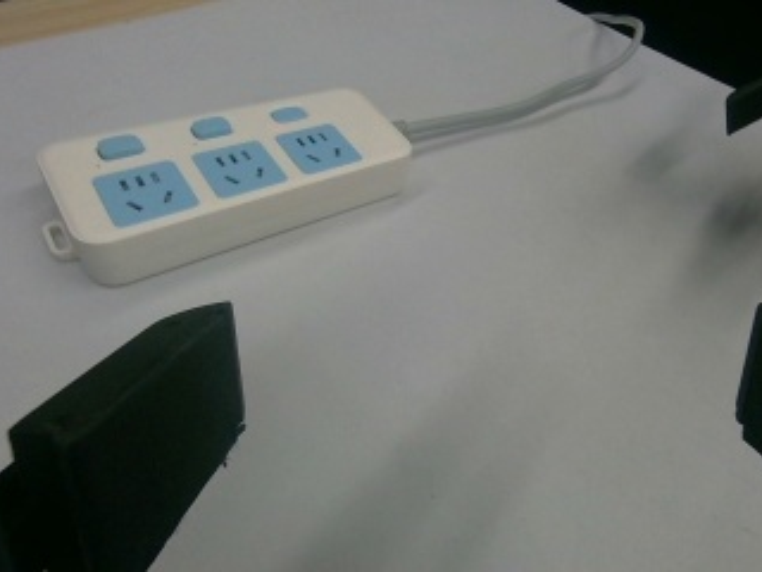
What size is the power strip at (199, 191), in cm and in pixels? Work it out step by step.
Actual size ~ 16.4 cm
Opposite edges: (60, 219), (410, 149)
Size in pixels = sqrt((410 - 60)**2 + (219 - 149)**2) = 357 px
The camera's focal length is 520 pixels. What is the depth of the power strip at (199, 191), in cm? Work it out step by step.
Distance = focal length * actual size / size in pixels = 520 * 16.4 / 357 = 23.9 cm
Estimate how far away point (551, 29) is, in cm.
49.8
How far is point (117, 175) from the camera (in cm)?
22.6
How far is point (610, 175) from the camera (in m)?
0.362
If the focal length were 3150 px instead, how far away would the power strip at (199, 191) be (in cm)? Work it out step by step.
Distance = focal length * actual size / size in pixels = 3150 * 16.4 / 357 = 144.7 cm
